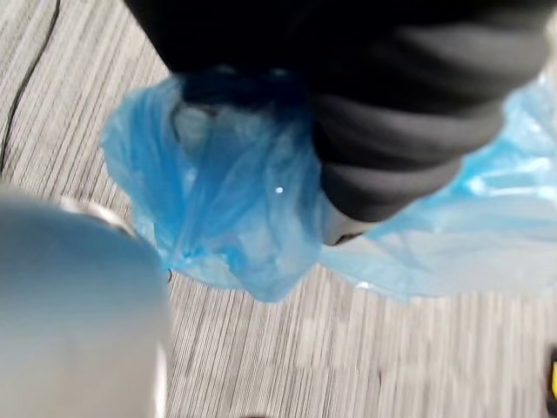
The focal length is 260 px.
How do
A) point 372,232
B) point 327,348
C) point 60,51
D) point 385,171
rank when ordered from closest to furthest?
1. point 385,171
2. point 372,232
3. point 60,51
4. point 327,348

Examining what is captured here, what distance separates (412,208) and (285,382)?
2.097 ft

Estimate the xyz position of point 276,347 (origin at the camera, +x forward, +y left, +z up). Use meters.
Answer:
(0.615, 0.026, -0.309)

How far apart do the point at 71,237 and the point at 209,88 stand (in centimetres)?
15.8

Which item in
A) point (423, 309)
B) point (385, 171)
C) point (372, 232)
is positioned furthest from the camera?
point (423, 309)

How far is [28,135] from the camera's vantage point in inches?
17.73

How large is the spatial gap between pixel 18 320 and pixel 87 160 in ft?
1.523

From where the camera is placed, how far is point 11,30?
1.485 ft

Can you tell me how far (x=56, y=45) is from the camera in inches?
19.02

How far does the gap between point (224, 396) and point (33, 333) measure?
1.762 ft

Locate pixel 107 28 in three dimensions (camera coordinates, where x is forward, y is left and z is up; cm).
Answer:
(52.9, 36.3, 37.6)

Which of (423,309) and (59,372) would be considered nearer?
(59,372)

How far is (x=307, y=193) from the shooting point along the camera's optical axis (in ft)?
0.277

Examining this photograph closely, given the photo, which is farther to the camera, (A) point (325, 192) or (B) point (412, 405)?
(B) point (412, 405)

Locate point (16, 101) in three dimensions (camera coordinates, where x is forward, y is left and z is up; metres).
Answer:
(0.447, 0.466, 0.195)

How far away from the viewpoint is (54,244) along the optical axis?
156 millimetres

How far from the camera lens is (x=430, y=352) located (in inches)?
33.83

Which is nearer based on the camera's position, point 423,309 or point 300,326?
point 300,326

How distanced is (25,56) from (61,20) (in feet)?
0.327

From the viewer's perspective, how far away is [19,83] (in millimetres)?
451

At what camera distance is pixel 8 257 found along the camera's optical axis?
135 mm

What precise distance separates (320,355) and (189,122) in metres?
0.716

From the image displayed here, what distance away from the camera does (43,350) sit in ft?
0.399
